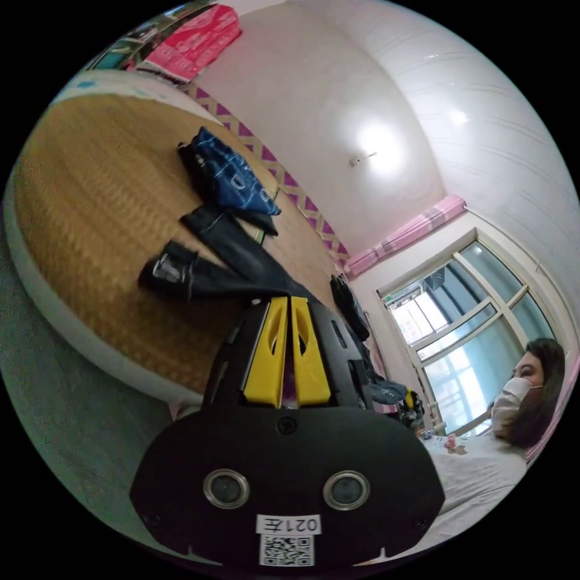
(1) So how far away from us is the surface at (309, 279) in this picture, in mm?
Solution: Roughly 780 mm from the viewpoint.
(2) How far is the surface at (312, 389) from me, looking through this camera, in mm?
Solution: Maybe 63 mm.
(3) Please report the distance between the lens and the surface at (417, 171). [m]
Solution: Approximately 1.514 m.
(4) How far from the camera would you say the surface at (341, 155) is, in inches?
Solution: Approximately 59.3 in.
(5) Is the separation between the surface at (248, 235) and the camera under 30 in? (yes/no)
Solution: Yes
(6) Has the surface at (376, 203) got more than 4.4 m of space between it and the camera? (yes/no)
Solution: No
